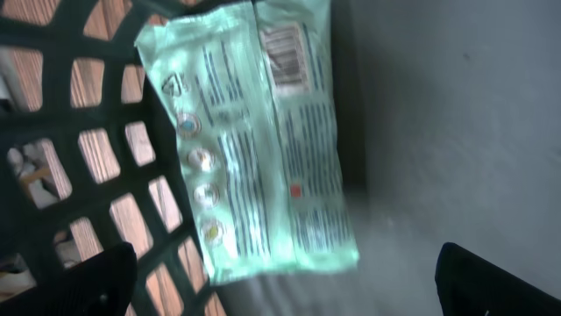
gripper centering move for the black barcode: Right: 0.1 cm, up: 6.5 cm
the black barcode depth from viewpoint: 11.6 cm
